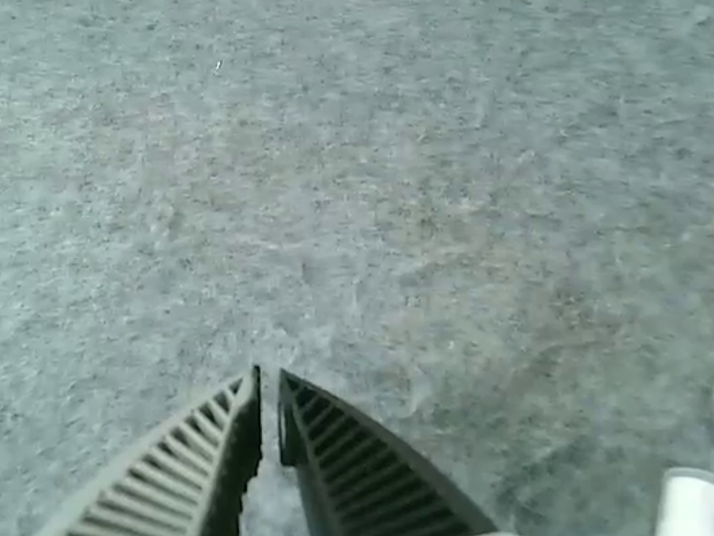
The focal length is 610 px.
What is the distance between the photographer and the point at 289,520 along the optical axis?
6.88 inches

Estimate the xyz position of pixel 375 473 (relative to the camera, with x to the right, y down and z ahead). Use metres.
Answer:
(0.003, 0.033, 0.098)

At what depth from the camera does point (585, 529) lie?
6.87 inches

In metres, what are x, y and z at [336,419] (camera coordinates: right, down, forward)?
(-0.004, 0.029, 0.115)

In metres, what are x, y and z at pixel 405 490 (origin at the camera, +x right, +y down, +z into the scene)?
(0.007, 0.034, 0.094)

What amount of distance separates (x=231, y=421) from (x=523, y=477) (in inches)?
4.19

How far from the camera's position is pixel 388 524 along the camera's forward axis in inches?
3.39

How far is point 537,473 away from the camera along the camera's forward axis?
181 mm

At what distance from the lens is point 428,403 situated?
191mm

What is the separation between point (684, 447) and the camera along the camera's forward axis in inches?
7.19

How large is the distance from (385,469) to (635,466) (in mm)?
115

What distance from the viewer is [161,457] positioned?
9.9 centimetres

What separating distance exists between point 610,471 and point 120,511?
14.6 cm

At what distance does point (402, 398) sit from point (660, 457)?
0.250 feet

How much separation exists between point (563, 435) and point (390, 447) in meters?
0.102

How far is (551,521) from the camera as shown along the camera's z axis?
176mm

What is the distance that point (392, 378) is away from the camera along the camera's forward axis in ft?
0.640
